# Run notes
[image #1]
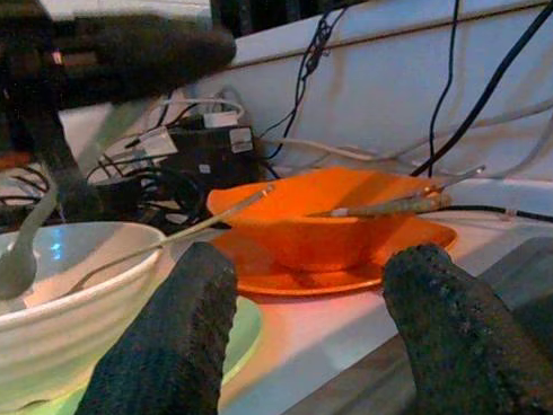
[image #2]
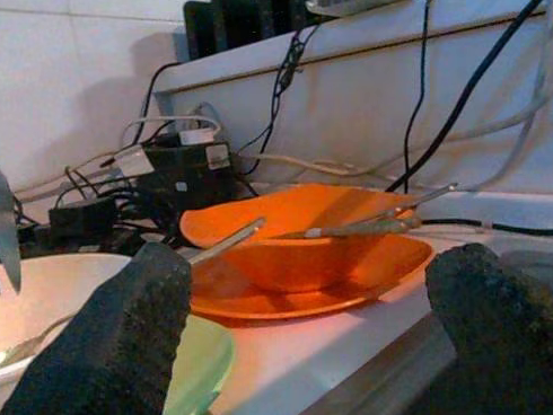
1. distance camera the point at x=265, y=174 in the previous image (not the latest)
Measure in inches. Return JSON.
{"answer_in": 26.6}
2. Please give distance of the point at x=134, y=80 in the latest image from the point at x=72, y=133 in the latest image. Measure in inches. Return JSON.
{"answer_in": 5.5}
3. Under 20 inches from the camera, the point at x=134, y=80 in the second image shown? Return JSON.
{"answer": false}
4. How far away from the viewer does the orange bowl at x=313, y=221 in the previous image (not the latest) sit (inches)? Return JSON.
{"answer_in": 11.5}
